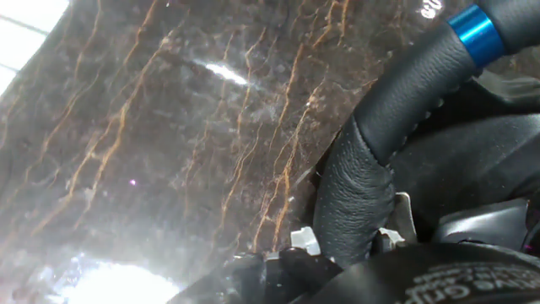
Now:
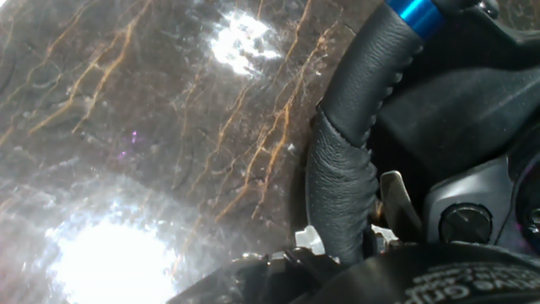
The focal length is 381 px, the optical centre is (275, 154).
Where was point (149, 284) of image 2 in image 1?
out of view
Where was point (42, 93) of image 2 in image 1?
[41, 190]
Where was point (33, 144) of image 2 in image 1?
[36, 246]
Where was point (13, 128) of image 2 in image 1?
[15, 231]
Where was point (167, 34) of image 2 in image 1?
[160, 113]
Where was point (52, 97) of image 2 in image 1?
[52, 193]
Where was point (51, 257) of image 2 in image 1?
out of view
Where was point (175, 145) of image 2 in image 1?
[179, 226]
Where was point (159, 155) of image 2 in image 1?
[164, 239]
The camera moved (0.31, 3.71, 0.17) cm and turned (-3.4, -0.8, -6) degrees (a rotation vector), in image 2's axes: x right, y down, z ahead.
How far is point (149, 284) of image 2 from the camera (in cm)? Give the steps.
Same point in image 1: out of view, so can't triangulate
Estimated depth ≈ 26.3 cm
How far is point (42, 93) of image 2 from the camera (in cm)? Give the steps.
Same point in image 1: (41, 190)
Lens distortion: small
Corrected for the turn = (41, 190) rotated by (3.4, 0.8, 6) degrees = (47, 143)
Shift in y = 143 − 93 = 50 px
Pixels from centre = 143 − 154 = -11 px
Depth = (focal length × move down − pixels from centre × move ahead) ÷ shift = (381 × 3.71 − (-11) × 0.17) ÷ 50 = (1413.51 − (-1.87)) ÷ 50 = 1415.38 ÷ 50 = 28.3 cm
